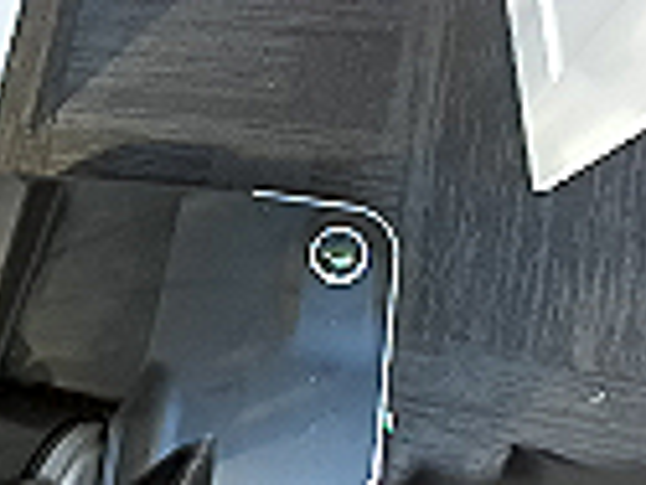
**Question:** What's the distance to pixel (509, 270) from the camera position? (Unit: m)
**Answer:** Somewhere near 0.674 meters.

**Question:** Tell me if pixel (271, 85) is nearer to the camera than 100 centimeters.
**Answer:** Yes.

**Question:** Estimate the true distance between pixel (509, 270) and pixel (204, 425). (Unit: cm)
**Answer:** It comes to 47.8 centimeters.

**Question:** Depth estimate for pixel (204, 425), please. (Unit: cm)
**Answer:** It's 41.0 centimeters away.

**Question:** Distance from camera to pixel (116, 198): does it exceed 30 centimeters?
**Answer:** Yes.

